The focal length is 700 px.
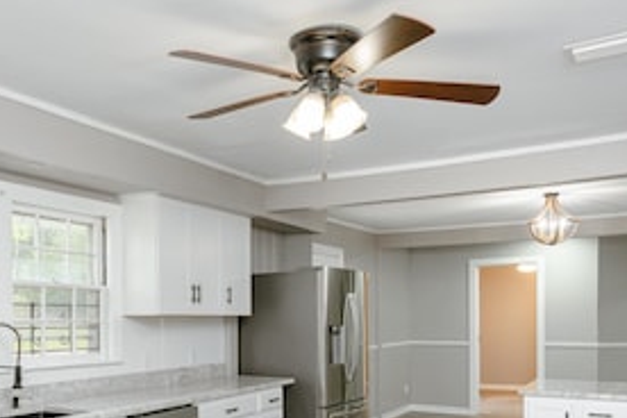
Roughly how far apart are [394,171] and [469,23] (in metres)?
2.29

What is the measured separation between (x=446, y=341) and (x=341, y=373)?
406 centimetres

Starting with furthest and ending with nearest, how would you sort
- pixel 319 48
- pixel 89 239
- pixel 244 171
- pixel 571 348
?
pixel 571 348 > pixel 244 171 > pixel 89 239 > pixel 319 48

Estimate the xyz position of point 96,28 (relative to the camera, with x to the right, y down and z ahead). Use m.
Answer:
(-0.82, -0.67, 2.65)

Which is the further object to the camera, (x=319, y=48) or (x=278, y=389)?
(x=278, y=389)

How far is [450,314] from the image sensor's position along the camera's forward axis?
30.4 ft

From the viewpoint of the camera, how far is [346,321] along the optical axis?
5.56 metres

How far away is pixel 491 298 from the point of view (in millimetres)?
11592

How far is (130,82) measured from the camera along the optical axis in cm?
324

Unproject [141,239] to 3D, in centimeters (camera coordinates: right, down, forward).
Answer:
(-111, 20, 440)

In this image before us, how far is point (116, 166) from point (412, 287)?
6.22 metres

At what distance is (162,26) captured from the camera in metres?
2.65

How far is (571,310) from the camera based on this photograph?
873cm

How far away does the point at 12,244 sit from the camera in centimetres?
366

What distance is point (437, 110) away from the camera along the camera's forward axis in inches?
149

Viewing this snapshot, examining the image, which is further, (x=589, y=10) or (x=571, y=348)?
(x=571, y=348)

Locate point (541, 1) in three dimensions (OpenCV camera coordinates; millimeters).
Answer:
(757, -689, 2635)

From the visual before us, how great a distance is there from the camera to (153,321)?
4695 millimetres

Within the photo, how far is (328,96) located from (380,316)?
20.6 ft

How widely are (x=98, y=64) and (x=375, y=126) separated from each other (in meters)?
1.64

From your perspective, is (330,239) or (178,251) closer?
(178,251)

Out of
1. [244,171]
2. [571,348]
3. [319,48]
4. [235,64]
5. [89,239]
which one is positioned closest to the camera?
[235,64]

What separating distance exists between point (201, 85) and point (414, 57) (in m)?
0.96
